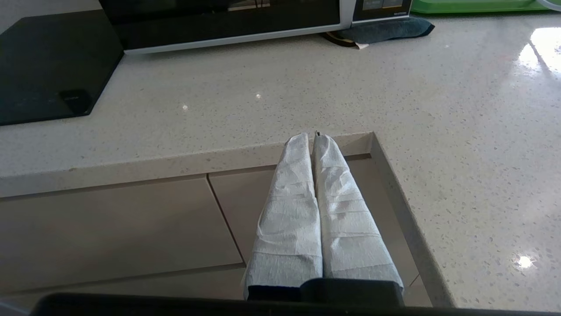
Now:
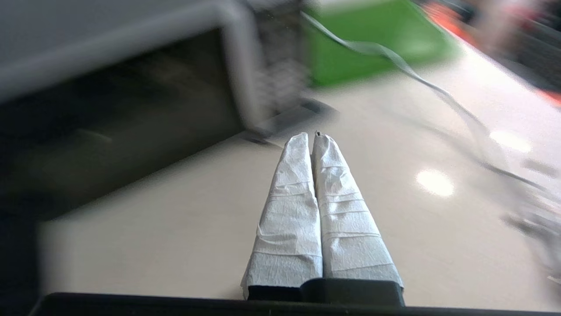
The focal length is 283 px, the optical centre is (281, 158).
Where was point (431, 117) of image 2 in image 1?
out of view
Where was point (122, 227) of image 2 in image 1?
[173, 72]
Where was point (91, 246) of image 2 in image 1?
[140, 79]
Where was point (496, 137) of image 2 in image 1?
out of view
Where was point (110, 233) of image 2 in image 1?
[160, 74]
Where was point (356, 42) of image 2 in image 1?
out of view
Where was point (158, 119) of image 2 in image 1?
out of view
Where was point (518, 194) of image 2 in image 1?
out of view
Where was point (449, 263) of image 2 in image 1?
out of view
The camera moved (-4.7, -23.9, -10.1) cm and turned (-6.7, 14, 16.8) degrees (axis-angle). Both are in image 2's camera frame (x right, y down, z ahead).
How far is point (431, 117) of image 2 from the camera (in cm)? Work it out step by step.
In image 1: out of view, so can't triangulate
Depth ≈ 58.3 cm
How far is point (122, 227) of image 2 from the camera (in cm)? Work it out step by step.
In image 1: (173, 72)
Lens distortion: small
With the camera's turn undone = (173, 72) rotated by (6.7, -14, -16.8) degrees = (46, 72)
Parallax in y = 72 − 227 = -155 px
Pixels from centre = 72 − 158 = -86 px
Depth = (focal length × move down − pixels from centre × move ahead) / parallax = (283 × (-23.9) − (-86) × (-10.1)) / (-155) = (-6763.7 − 868.6) / (-155) = -7632.3 / (-155) = 49.2 cm
